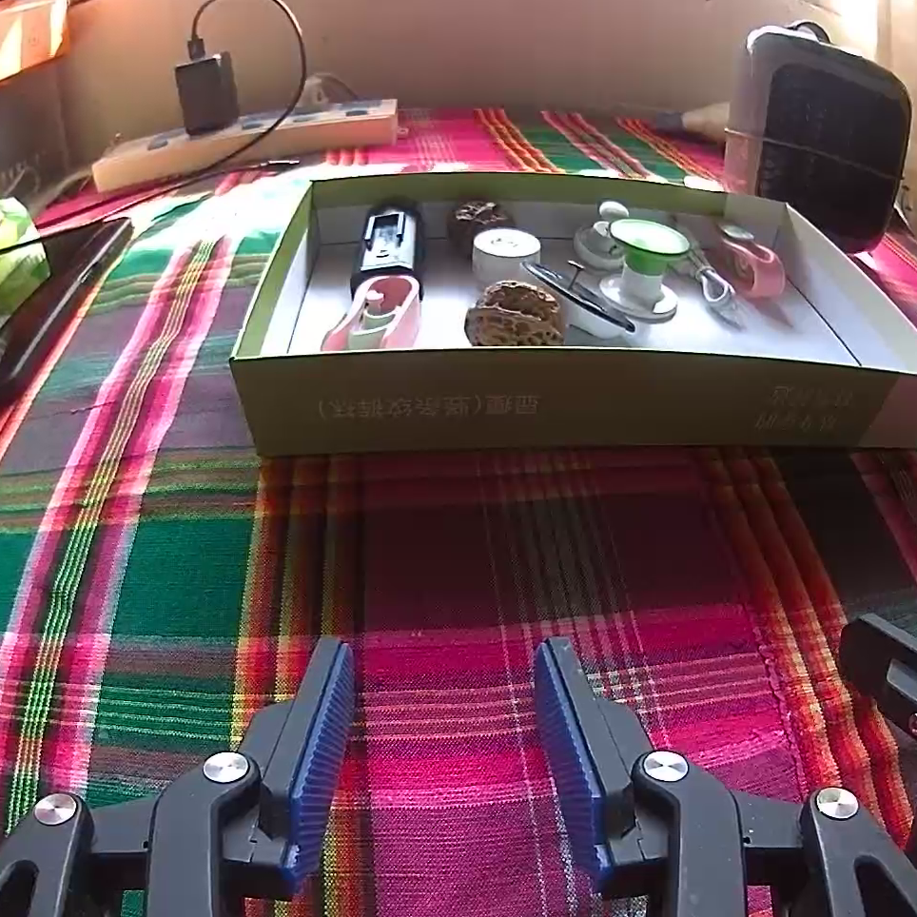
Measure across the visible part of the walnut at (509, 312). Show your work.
Real size ≈ 3.0 cm
Edge pixels: (467, 312), (563, 313)
Size in pixels = √((563 - 467)² + (313 - 312)²) = 96 px
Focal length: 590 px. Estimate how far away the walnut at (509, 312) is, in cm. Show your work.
Distance = focal length × real size / size in pixels = 590 × 3.0 / 96 = 18.4 cm
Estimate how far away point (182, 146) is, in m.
0.361
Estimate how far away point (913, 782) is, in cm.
9.9
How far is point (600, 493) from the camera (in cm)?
15.9
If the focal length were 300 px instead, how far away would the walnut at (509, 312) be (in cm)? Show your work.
Distance = focal length × real size / size in pixels = 300 × 3.0 / 96 = 9.4 cm
